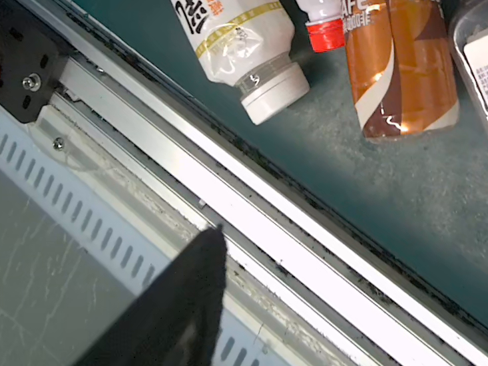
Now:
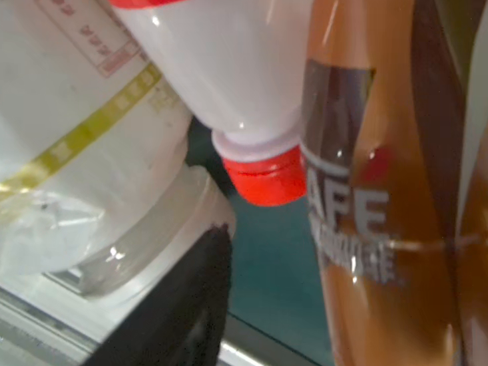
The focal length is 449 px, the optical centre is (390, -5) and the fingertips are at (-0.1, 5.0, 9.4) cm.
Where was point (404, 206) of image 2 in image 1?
out of view
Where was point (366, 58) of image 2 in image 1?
out of view
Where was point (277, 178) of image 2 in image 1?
[329, 31]
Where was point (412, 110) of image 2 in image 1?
out of view
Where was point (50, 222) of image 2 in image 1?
[241, 46]
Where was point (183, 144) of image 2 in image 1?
[291, 34]
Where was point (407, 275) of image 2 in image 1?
[375, 19]
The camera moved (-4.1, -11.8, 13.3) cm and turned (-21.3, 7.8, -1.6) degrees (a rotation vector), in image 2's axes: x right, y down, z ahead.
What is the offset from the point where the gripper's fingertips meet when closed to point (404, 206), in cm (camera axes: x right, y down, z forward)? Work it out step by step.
In image 1: out of view, so can't triangulate
Estimated depth ~ 7.8 cm
Right of the camera ~ 0.2 cm
Down from the camera ~ 3.4 cm
Offset = (right, down, depth) - fingertips = (0.2, 3.4, 7.8) - (-0.1, 5.0, 9.4) = (0.3, -1.6, -1.6) cm
Between the fingers? no
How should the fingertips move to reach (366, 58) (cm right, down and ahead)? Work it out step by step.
In image 1: out of view, so can't triangulate
Estimated depth ~ 7.8 cm
Right of the camera = (x - centre x) * depth / focal length = (366 - 390) * 7.8 / 449 = -0.4 cm
Down from the camera = (y - centre y) * depth / focal length = (58 - (-5)) * 7.8 / 449 = 1.1 cm
Offset = (right, down, depth) - fingertips = (-0.4, 1.1, 7.8) - (-0.1, 5.0, 9.4) = (-0.3, -3.9, -1.6) cm
Between the fingers? no
